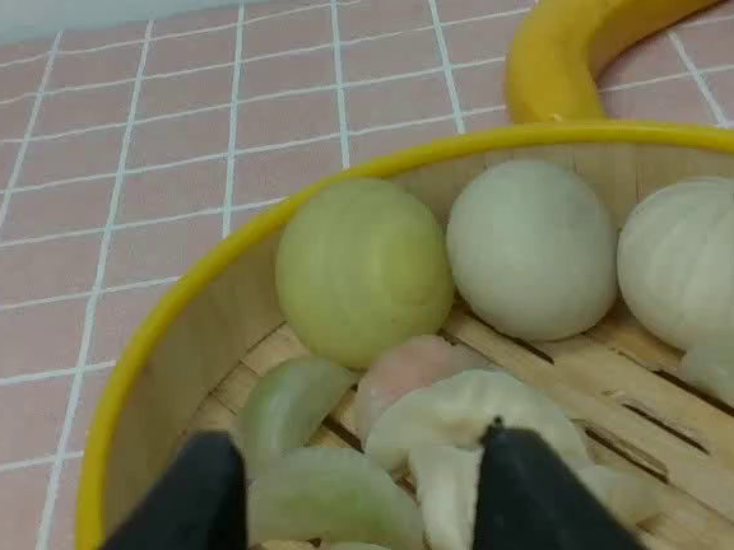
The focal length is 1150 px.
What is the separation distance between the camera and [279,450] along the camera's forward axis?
30.4 cm

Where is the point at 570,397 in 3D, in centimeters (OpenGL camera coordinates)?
(5.6, -3.4, -31.9)

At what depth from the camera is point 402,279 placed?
1.063ft

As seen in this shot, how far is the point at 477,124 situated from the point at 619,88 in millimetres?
56

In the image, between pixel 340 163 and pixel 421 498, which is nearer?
pixel 421 498

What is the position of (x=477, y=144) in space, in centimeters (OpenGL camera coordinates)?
(3.4, 4.0, -35.5)

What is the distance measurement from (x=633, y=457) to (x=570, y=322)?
43 millimetres

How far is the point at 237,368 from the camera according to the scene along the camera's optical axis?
34.8cm

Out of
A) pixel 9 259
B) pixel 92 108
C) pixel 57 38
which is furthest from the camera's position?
pixel 57 38

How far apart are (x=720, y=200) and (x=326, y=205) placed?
0.108 m

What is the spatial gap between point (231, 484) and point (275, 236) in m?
0.244

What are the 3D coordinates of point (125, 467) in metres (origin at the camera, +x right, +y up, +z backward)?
(-0.060, -0.048, -0.288)

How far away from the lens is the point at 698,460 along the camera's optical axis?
29.6cm

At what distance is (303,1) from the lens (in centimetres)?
54.1

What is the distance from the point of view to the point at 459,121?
0.440m

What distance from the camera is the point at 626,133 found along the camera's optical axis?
0.344m

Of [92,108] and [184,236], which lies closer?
[184,236]

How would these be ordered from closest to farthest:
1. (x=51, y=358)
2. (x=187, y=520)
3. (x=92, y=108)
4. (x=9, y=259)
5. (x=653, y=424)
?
1. (x=187, y=520)
2. (x=653, y=424)
3. (x=51, y=358)
4. (x=9, y=259)
5. (x=92, y=108)

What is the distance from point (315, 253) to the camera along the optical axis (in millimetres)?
326

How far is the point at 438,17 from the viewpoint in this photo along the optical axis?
508mm

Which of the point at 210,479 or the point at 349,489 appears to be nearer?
the point at 210,479

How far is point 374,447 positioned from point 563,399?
0.060 metres

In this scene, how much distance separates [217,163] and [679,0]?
0.639 feet
